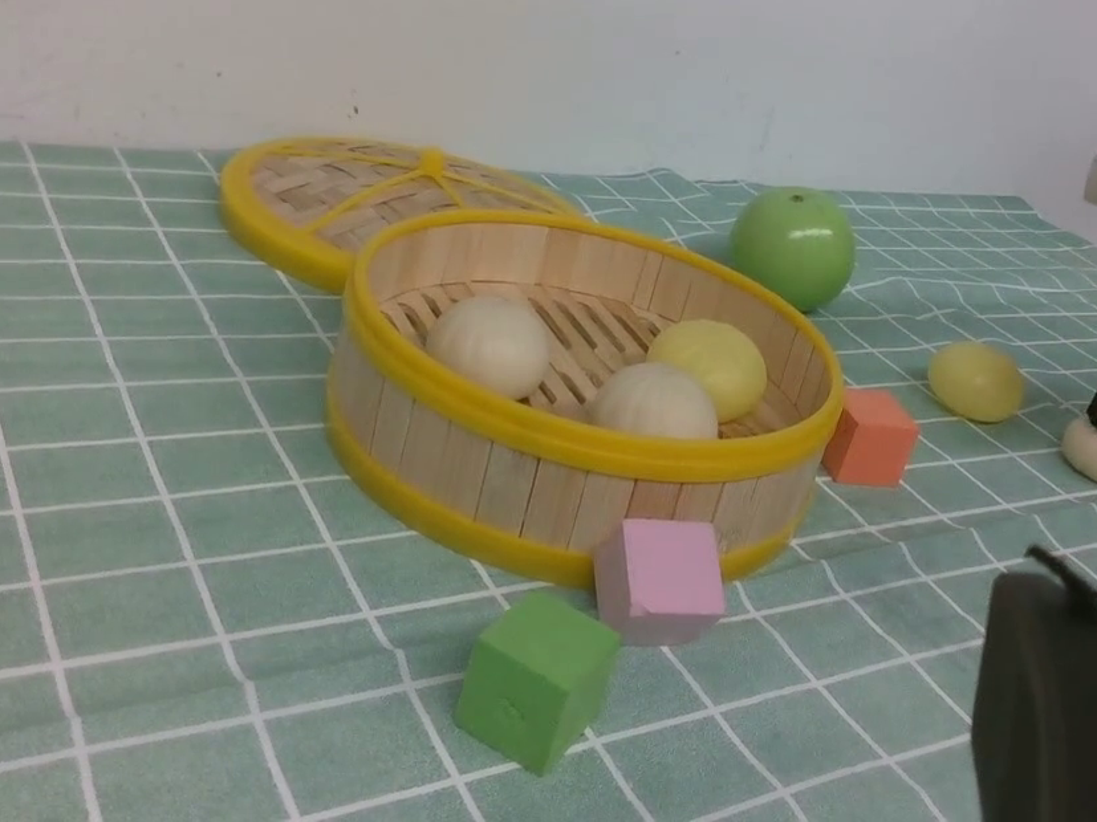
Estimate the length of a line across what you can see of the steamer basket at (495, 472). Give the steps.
Actual span ≈ 19.3 cm
Edges: (340, 337), (815, 469)
Span in pixels = √((815 − 340)² + (469 − 337)²) = 493 px
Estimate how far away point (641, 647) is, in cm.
41.5
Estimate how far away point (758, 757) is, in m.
0.384
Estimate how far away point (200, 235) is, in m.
0.609
